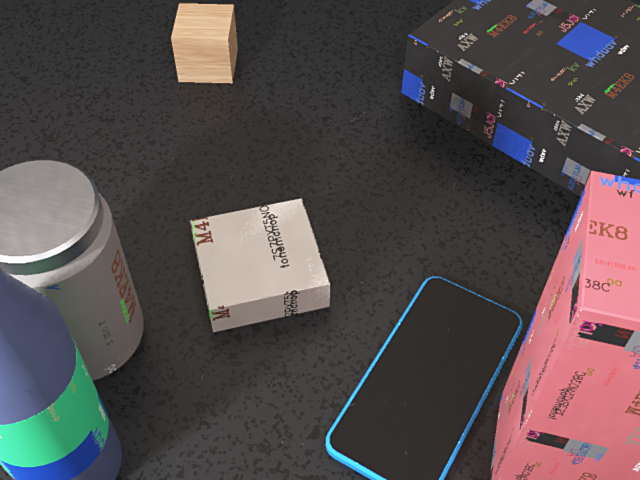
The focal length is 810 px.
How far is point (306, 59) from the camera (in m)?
0.699
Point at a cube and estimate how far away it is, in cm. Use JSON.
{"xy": [205, 43], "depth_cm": 64.7}
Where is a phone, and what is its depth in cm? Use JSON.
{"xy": [425, 385], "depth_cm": 49.9}
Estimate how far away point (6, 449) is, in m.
0.389
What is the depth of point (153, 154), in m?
0.629
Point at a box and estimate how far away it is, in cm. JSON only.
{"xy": [259, 264], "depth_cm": 53.0}
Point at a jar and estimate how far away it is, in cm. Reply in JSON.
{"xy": [71, 258], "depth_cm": 41.8}
